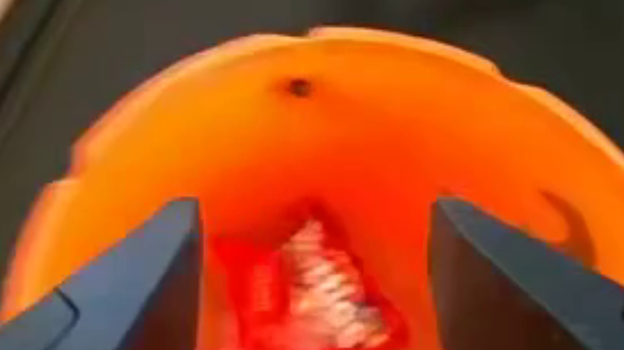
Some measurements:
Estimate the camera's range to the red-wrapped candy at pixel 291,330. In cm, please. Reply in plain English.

In this image, the depth of the red-wrapped candy at pixel 291,330 is roughly 26.6 centimeters.

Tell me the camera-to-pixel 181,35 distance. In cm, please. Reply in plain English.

The distance between the lens and pixel 181,35 is 35.0 centimeters.

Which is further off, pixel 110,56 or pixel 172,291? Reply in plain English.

From the camera's viewpoint, the farther of pixel 110,56 and pixel 172,291 is pixel 110,56.

